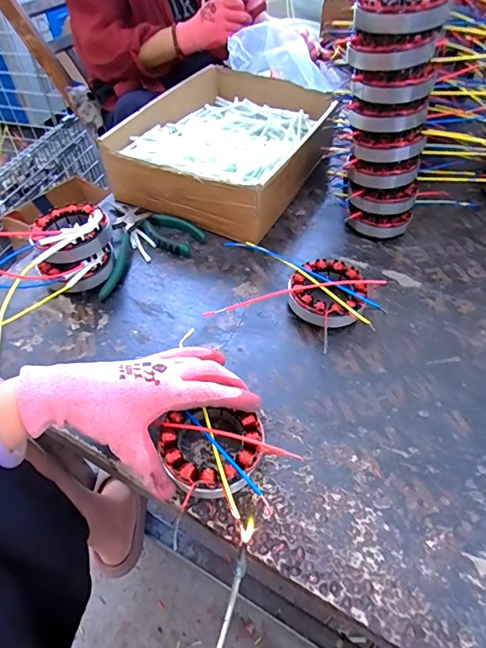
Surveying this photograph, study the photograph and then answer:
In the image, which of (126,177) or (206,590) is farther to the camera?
(206,590)

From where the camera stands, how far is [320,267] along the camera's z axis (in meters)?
0.48

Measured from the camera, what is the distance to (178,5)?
0.91 m

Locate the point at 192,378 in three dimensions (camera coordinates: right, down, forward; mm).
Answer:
(-42, 45, 340)

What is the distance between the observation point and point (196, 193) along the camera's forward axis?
514 millimetres

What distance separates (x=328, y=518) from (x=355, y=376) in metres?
0.14

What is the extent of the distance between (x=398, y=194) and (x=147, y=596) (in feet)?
2.65

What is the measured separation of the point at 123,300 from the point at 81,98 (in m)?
0.79

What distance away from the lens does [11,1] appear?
0.90m

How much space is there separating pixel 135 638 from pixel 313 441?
0.63 m

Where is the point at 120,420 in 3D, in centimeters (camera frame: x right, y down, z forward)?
(-9.2, 7.2, 31.1)

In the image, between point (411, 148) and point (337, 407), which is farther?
point (411, 148)

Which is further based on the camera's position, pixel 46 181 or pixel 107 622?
pixel 46 181

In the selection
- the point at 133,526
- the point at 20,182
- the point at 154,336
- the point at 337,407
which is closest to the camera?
the point at 337,407

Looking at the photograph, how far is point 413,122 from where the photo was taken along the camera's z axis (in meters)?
0.47

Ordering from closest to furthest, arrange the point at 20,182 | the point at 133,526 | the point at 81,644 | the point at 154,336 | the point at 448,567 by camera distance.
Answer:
the point at 448,567
the point at 154,336
the point at 133,526
the point at 81,644
the point at 20,182

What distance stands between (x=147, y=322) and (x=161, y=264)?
95 millimetres

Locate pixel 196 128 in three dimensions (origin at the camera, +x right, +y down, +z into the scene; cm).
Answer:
(-7.2, -30.2, 64.0)

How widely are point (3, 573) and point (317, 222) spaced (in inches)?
20.73

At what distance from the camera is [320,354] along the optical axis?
1.431ft

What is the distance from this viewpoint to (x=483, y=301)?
1.605ft

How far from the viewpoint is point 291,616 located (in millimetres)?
620

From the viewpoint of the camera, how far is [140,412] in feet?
1.04
